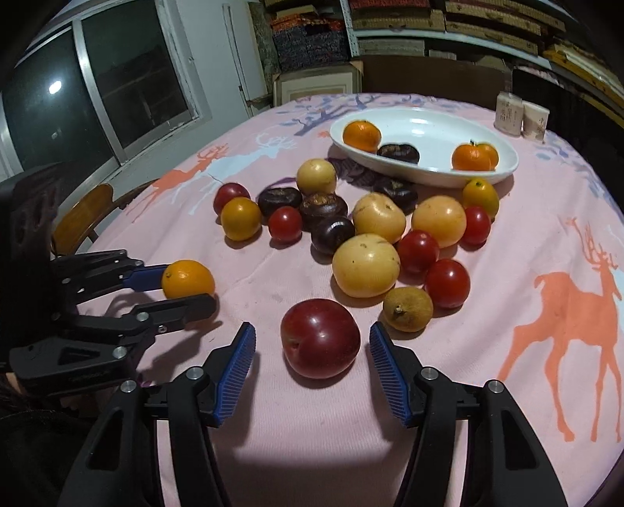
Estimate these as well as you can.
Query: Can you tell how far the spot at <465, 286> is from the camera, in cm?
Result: Around 12.0cm.
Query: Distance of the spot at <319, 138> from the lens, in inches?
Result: Around 14.0in.
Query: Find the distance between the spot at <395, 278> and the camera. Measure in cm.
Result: Around 14.1cm.
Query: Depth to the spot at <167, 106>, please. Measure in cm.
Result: Around 100.2cm.
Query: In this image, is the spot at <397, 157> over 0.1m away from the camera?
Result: Yes.
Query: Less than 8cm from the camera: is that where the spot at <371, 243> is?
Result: No.
